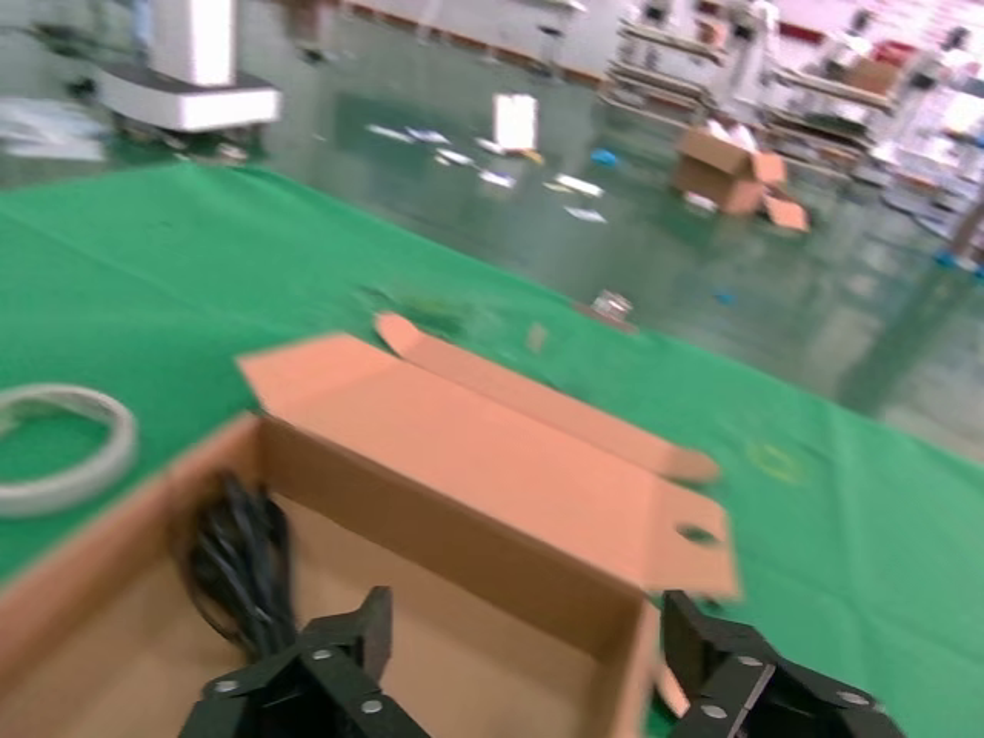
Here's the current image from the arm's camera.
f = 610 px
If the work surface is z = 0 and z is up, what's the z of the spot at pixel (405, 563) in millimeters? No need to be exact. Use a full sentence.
Relative to the work surface, the height of the spot at pixel (405, 563) is 0 mm.
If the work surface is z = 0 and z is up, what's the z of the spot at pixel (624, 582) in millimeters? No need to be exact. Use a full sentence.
The spot at pixel (624, 582) is 52 mm above the work surface.
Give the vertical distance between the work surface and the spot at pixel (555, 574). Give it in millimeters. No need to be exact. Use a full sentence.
Measured up from the work surface, the spot at pixel (555, 574) is at 38 mm.
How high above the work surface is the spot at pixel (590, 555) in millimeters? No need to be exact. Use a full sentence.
Measured up from the work surface, the spot at pixel (590, 555) is at 51 mm.
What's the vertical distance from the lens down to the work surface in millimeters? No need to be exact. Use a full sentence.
The camera is 286 mm above the work surface.
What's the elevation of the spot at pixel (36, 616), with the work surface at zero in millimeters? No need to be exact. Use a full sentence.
The spot at pixel (36, 616) is 30 mm above the work surface.
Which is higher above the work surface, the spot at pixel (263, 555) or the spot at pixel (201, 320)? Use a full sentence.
The one that's higher is the spot at pixel (263, 555).
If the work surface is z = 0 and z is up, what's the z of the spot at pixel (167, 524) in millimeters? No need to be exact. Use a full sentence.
Measured up from the work surface, the spot at pixel (167, 524) is at 23 mm.
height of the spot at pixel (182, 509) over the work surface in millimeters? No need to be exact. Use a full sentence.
The spot at pixel (182, 509) is 25 mm above the work surface.
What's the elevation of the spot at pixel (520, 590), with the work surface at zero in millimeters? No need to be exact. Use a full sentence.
Relative to the work surface, the height of the spot at pixel (520, 590) is 18 mm.
